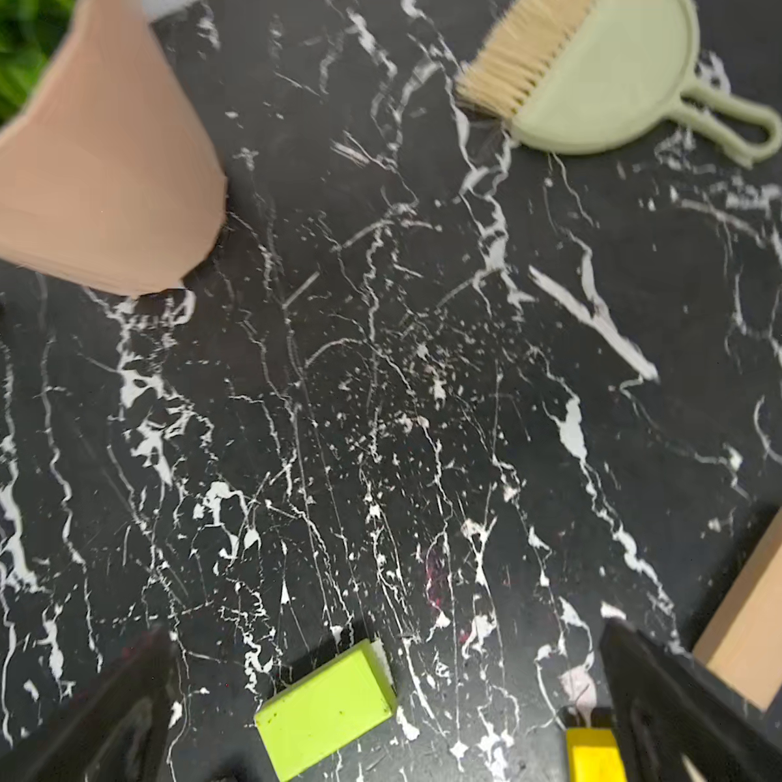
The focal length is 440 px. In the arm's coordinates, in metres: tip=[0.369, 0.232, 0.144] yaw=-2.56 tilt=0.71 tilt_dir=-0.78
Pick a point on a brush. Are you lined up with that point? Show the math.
Brush: at (518, 60)
Spot straight below the gripper: (441, 568)
Gap right in the image ≈ 0.048 m
Gap up in the image ≈ 0.255 m
Image right, in the arm's axes = (cos(yaw), sin(yaw)) = (cos(-2.56), sin(-2.56)) = (-0.836, -0.549)
Image up, in the arm's axes = (-sin(yaw), cos(yaw)) = (0.549, -0.836)
Move = gap right × image right + gap up × image up = 0.048 × (-0.836, -0.549) + 0.255 × (0.549, -0.836) = (0.100, -0.240) m
Target = tip + move = (0.369, 0.232) + (0.100, -0.240) = (0.469, -0.008) m
Distance to move = √(0.100² + (-0.240)²) = 0.260 m
Lined up (within 0.02 m)? 0.260 ≥ 0.02, so no
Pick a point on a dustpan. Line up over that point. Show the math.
Dustpan: at (599, 83)
Spot straight below the gripper: (441, 568)
Gap right in the image ≈ 0.090 m
Gap up in the image ≈ 0.237 m
Image right, in the arm's axes = (cos(yaw), sin(yaw)) = (cos(-2.56), sin(-2.56)) = (-0.836, -0.549)
Image up, in the arm's axes = (-sin(yaw), cos(yaw)) = (0.549, -0.836)
Move = gap right × image right + gap up × image up = 0.090 × (-0.836, -0.549) + 0.237 × (0.549, -0.836) = (0.055, -0.248) m
Target = tip + move = (0.369, 0.232) + (0.055, -0.248) = (0.424, -0.016) m
Distance to move = √(0.055² + (-0.248)²) = 0.254 m
Lined up before the move (within 0.02 m)? 0.254 ≥ 0.02, so no
